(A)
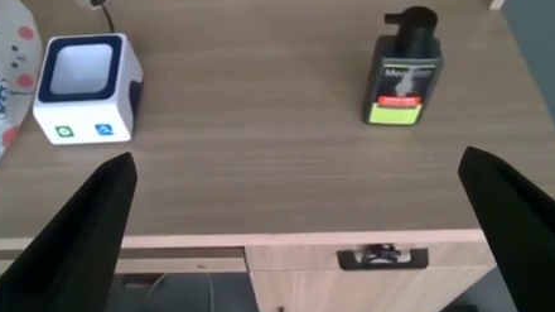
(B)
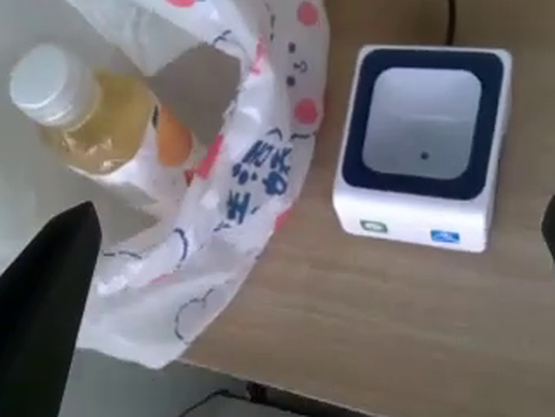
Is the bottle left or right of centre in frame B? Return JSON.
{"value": "left"}

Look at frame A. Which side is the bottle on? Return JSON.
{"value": "right"}

